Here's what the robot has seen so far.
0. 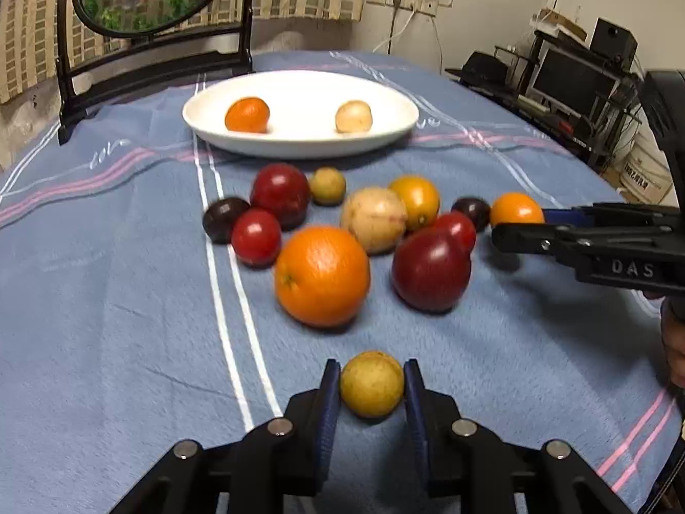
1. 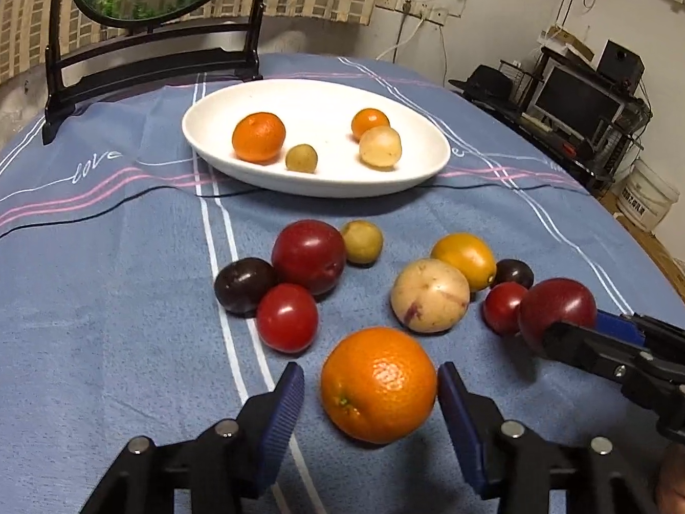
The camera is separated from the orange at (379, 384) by 0.10 m.
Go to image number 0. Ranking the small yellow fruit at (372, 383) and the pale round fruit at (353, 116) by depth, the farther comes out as the pale round fruit.
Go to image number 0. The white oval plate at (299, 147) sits 0.22 m from the camera.
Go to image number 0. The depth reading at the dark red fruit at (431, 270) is 0.15 m.
